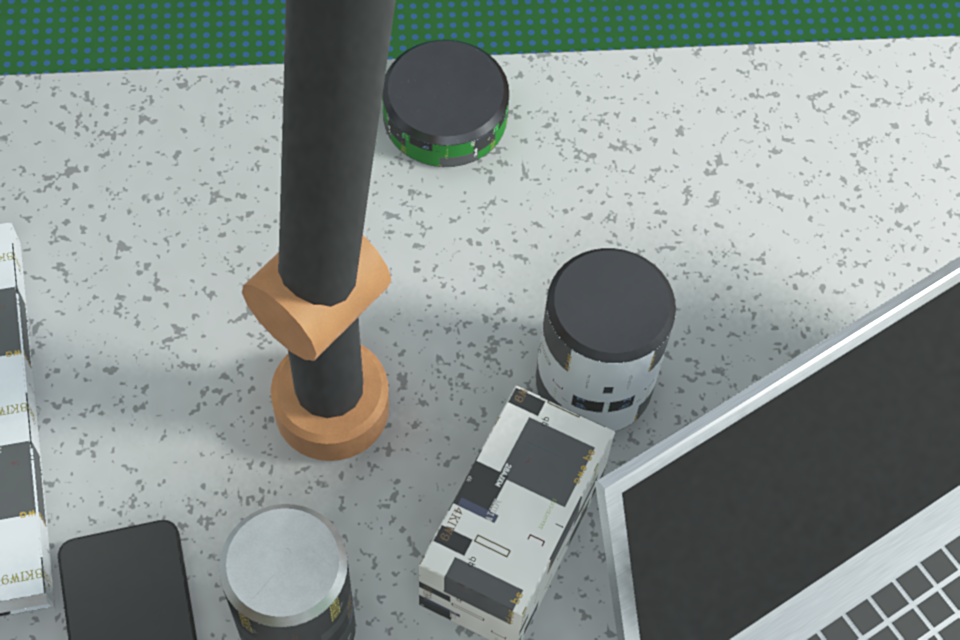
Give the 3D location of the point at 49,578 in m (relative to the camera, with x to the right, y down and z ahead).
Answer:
(-0.250, 0.150, 0.943)

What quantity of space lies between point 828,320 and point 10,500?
1.701ft

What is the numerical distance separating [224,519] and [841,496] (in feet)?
1.185

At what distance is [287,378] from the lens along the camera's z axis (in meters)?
0.977

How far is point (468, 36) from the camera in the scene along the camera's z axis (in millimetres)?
2246

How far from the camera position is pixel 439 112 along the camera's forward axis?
106.8 cm

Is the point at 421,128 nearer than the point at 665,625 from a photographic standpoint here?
No

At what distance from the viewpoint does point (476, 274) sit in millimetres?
1054

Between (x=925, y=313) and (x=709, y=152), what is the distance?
0.306 m

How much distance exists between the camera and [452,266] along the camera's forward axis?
105.6cm

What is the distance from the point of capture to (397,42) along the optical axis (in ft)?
7.341

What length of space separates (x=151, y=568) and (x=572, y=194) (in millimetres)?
367

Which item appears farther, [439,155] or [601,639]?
[439,155]

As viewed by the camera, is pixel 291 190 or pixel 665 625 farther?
pixel 665 625

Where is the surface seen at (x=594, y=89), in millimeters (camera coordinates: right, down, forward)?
(79, -159, 1123)

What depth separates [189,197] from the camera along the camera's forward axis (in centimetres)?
107.3

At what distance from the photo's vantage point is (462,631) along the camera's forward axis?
3.101 feet
